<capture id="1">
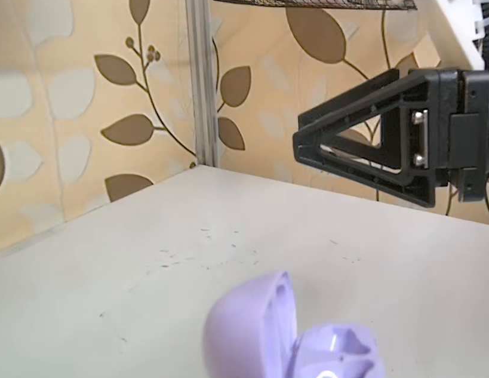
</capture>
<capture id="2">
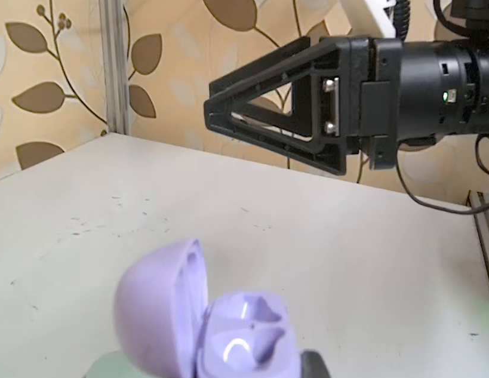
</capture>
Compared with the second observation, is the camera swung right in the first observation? no
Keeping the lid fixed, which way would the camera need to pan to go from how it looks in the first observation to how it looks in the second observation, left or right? right
